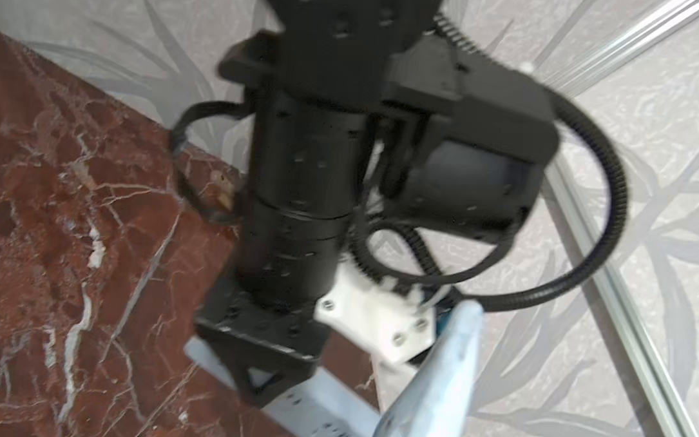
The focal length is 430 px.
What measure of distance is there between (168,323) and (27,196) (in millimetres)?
180

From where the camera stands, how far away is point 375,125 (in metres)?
0.19

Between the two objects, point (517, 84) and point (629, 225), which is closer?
point (517, 84)

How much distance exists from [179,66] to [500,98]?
54.2 centimetres

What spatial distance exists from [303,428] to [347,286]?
12.2 centimetres

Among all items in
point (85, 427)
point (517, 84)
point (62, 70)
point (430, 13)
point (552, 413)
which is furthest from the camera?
point (552, 413)

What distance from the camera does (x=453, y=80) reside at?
0.595 ft

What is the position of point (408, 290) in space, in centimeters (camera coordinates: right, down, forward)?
(3.2, 3.8, 23.4)

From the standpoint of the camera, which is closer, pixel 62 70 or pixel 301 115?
pixel 301 115

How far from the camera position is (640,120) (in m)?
0.64

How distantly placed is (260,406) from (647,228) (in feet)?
1.83

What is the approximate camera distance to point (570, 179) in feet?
2.10

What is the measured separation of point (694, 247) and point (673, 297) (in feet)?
0.21

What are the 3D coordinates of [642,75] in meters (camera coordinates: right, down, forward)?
(0.426, -0.190, 0.659)

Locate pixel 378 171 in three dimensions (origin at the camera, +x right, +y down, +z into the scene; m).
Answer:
(0.013, -0.019, 0.203)

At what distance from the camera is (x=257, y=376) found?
27.2 cm

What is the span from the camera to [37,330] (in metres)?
0.38

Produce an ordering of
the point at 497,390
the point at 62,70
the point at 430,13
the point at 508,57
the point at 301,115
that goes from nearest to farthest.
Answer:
the point at 430,13, the point at 301,115, the point at 62,70, the point at 497,390, the point at 508,57

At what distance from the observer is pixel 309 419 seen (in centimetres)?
29.2

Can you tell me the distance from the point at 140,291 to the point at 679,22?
0.79m

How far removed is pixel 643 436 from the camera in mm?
506

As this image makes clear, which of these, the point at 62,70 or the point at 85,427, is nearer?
the point at 85,427

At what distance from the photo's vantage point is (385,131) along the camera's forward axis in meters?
0.20
